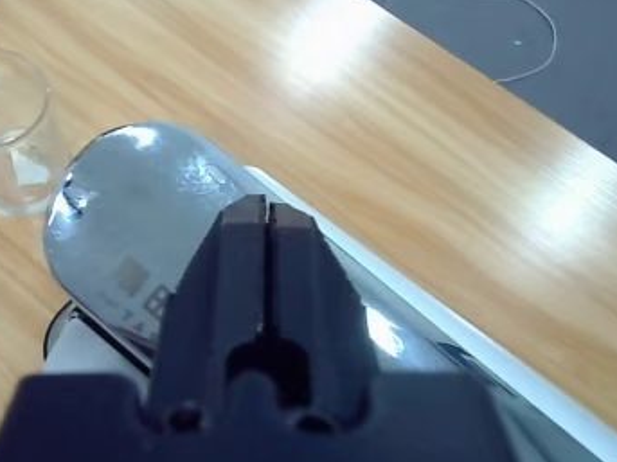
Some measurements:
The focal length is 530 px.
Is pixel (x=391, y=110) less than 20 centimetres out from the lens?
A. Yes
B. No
B
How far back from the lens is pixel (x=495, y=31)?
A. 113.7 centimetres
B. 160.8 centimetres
B
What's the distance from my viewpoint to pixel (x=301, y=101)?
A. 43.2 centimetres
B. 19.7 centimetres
A
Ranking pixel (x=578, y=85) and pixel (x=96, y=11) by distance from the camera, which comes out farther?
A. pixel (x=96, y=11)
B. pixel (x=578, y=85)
B
